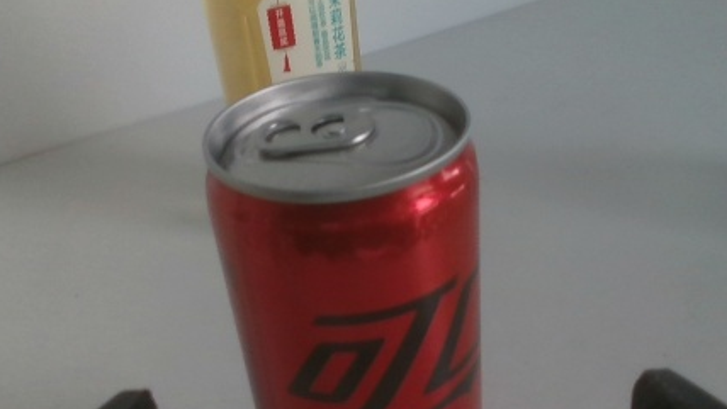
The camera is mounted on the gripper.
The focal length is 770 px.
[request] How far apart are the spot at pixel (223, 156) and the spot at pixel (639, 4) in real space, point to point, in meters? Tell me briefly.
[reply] Just about 0.590 meters.
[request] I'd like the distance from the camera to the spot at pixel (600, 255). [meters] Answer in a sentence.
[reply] The spot at pixel (600, 255) sits about 0.352 meters away.
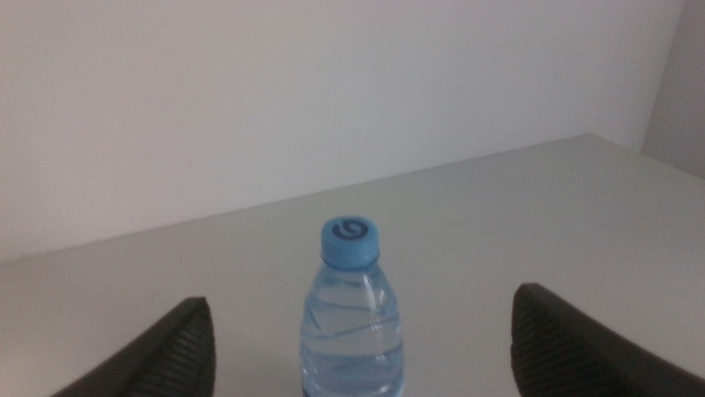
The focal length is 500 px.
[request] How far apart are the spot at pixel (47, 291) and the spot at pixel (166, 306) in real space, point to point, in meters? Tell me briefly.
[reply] Just about 0.120 meters.
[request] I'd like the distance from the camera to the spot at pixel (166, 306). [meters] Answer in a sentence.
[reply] The spot at pixel (166, 306) sits about 0.456 meters away.
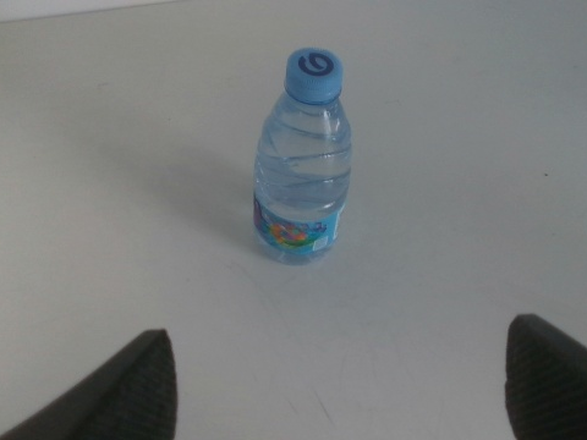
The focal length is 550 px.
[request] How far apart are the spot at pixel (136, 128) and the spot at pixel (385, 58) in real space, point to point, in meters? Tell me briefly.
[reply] Just about 0.265 meters.
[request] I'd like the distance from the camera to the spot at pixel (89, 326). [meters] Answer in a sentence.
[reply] The spot at pixel (89, 326) sits about 0.366 meters away.
